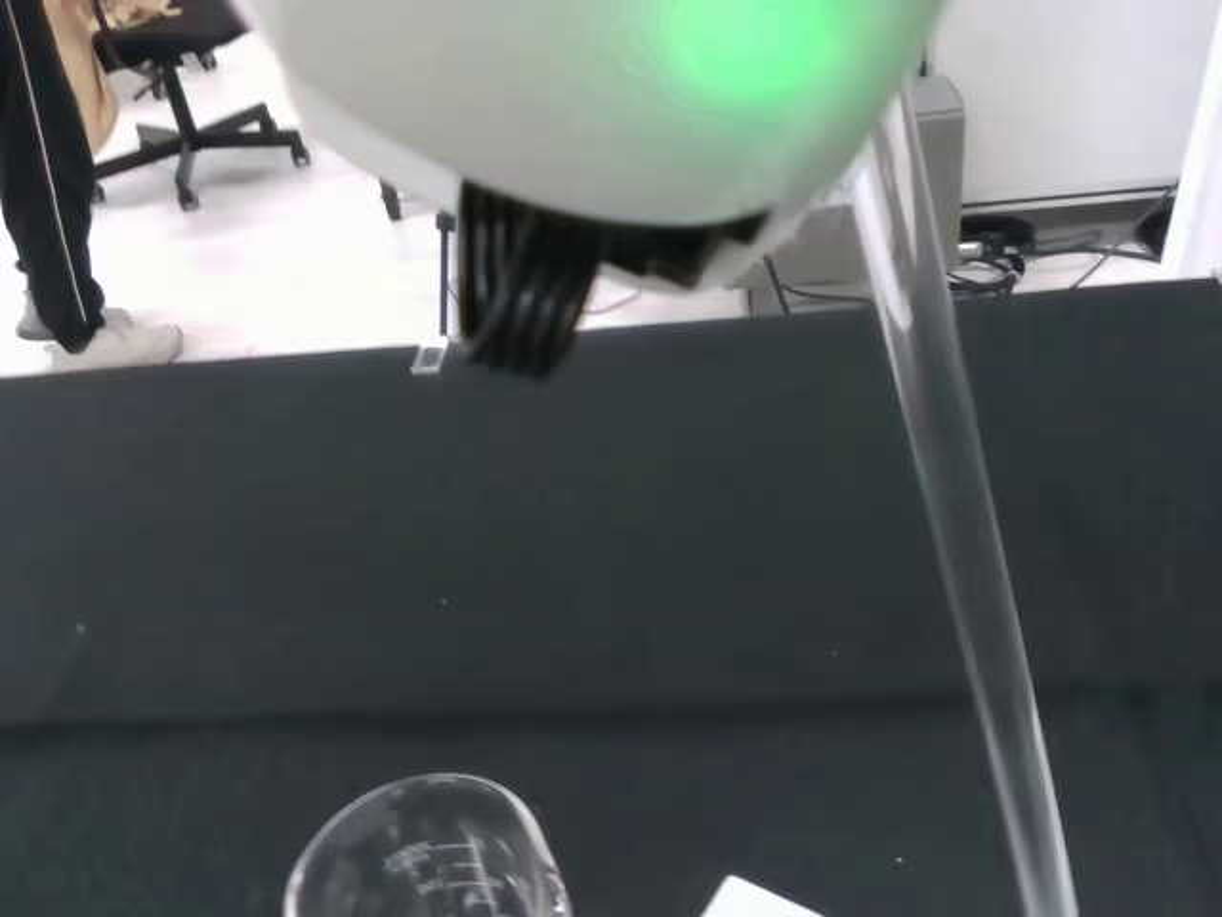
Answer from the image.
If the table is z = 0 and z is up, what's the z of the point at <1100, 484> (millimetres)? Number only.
0
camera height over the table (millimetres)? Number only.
348
